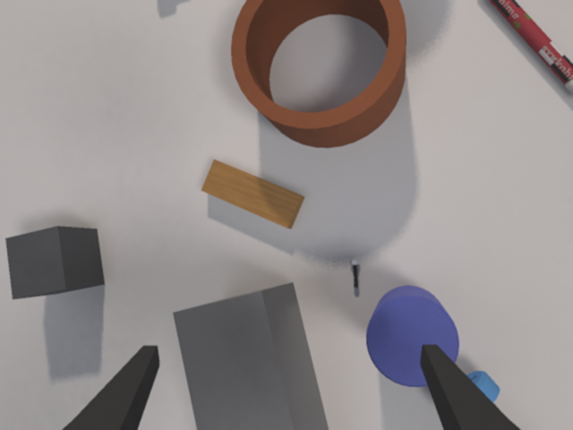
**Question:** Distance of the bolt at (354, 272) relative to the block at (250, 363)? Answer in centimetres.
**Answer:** Approx. 8.7 centimetres.

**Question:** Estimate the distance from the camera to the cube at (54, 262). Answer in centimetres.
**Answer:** Approx. 28.7 centimetres.

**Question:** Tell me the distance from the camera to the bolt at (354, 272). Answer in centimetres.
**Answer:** Approx. 27.8 centimetres.

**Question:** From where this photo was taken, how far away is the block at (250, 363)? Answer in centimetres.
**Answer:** Approx. 22.4 centimetres.

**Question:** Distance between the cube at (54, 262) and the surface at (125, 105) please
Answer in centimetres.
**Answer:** Approx. 11.5 centimetres.

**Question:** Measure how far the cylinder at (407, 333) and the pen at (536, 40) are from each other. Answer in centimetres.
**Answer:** Approx. 17.6 centimetres.

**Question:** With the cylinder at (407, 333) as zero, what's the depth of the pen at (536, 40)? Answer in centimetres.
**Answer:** Approx. 4.8 centimetres.

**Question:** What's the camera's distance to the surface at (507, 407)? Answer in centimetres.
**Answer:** Approx. 25.7 centimetres.

